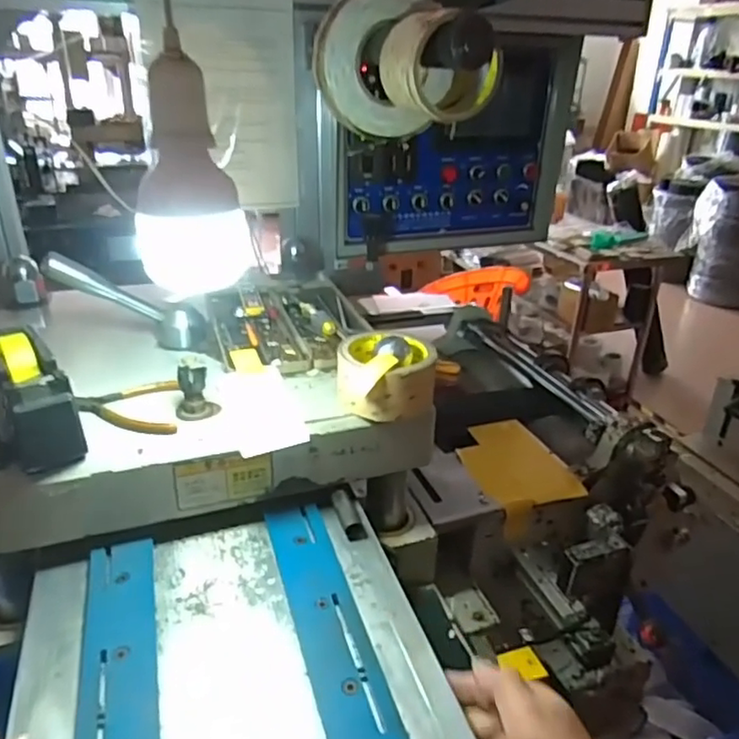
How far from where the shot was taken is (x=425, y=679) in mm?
442

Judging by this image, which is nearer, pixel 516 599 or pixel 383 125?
pixel 383 125

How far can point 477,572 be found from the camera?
73.7 centimetres

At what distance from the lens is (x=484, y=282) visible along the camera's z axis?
237.1cm

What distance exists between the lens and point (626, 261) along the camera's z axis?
2.501m

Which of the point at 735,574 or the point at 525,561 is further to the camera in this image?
the point at 735,574

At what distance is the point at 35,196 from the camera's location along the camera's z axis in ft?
2.821

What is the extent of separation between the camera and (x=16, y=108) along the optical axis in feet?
2.657

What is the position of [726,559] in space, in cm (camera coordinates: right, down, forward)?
(76.1, 40.5, 131.2)

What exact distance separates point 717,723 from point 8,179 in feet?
5.879

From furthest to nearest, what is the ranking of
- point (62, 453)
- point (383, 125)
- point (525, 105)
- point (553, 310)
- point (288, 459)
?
point (553, 310) → point (525, 105) → point (383, 125) → point (288, 459) → point (62, 453)

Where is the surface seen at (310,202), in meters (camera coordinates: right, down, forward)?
(-0.096, -0.269, 0.993)

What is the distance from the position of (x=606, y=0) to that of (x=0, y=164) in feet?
3.300

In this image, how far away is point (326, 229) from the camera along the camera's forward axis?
3.351 ft

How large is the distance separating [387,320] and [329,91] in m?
0.466

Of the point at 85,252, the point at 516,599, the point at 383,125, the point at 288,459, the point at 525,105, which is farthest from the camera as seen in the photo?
the point at 525,105

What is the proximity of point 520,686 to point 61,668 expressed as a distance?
323 mm

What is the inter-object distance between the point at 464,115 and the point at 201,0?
465 mm

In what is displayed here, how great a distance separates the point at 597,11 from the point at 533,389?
2.231 ft

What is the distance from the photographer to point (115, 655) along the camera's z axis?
0.444 m

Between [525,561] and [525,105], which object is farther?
[525,105]

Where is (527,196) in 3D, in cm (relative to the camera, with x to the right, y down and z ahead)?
(28.9, -31.7, 112.6)

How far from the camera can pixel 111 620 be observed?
1.547 feet
